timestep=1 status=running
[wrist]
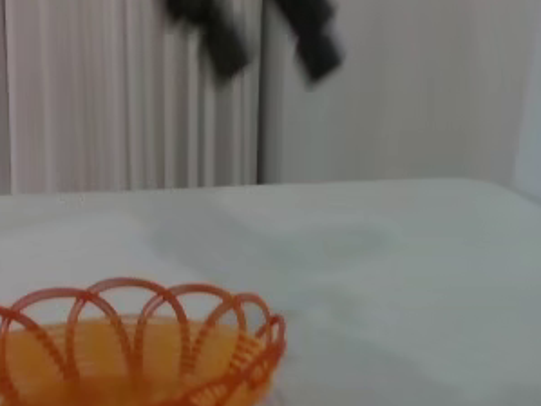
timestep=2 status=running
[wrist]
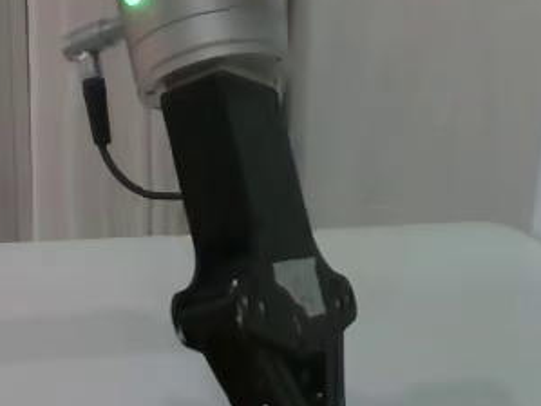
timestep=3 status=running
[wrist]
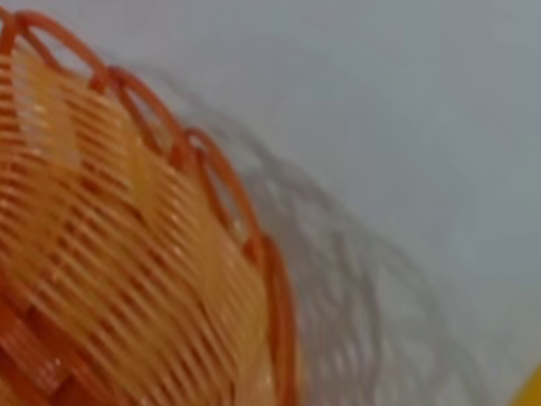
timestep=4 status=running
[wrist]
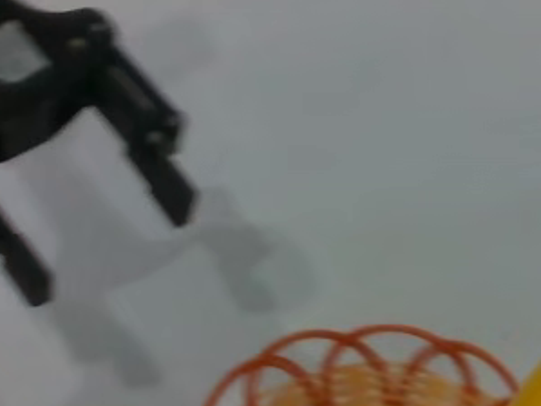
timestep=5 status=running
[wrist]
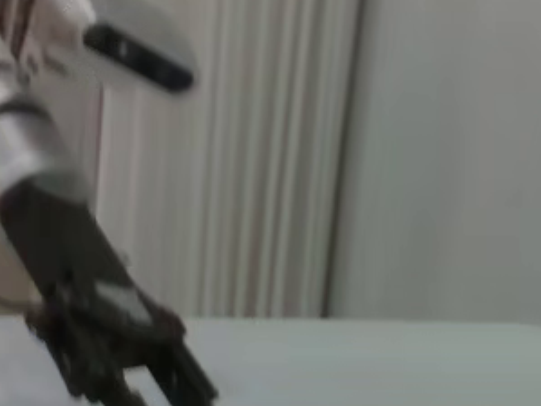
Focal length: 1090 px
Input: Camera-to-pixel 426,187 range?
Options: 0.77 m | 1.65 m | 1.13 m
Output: 1.65 m
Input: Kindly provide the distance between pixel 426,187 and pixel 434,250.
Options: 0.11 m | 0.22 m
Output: 0.11 m
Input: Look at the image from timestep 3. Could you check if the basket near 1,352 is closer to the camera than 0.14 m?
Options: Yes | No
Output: No
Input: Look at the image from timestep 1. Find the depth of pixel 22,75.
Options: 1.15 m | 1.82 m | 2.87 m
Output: 1.82 m
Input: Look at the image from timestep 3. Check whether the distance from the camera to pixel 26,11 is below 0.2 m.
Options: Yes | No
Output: No
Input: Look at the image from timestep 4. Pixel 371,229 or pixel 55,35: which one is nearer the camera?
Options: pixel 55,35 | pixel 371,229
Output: pixel 55,35
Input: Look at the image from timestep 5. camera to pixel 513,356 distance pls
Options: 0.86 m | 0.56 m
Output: 0.86 m
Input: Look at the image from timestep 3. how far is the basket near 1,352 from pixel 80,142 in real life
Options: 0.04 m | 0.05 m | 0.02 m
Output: 0.05 m
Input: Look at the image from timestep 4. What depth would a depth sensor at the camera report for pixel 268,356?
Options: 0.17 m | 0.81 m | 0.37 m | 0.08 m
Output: 0.37 m
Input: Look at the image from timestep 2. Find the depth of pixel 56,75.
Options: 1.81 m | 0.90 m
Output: 1.81 m
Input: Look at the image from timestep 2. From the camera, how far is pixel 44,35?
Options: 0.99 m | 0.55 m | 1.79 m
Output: 1.79 m
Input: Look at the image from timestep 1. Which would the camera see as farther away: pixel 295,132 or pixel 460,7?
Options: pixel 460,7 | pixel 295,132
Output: pixel 295,132
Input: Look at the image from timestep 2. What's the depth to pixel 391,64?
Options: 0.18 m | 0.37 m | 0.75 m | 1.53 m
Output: 1.53 m
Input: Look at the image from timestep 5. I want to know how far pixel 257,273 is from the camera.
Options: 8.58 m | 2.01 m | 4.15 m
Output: 2.01 m
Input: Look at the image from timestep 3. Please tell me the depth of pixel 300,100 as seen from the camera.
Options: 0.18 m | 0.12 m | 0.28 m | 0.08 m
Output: 0.28 m
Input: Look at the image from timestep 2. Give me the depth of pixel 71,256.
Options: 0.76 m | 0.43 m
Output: 0.76 m
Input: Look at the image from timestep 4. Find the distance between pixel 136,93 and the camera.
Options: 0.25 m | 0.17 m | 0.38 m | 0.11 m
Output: 0.38 m
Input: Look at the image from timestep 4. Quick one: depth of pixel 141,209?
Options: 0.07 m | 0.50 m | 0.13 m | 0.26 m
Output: 0.50 m
